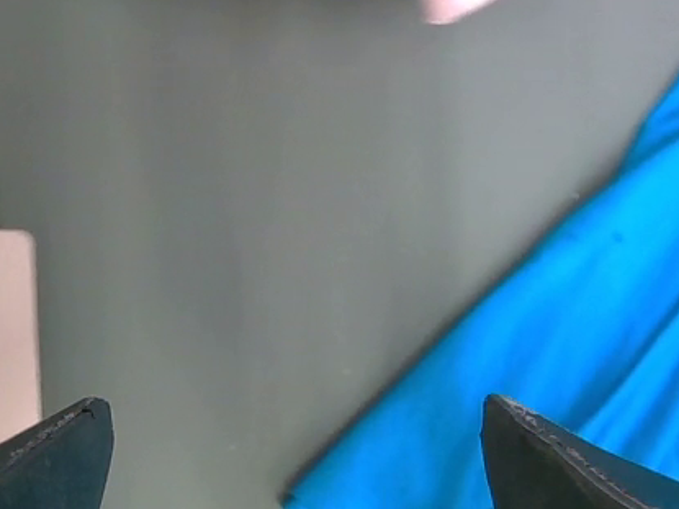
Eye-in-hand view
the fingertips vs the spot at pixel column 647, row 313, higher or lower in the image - lower
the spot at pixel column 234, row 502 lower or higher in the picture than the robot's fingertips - lower
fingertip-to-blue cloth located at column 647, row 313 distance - 0.329 m
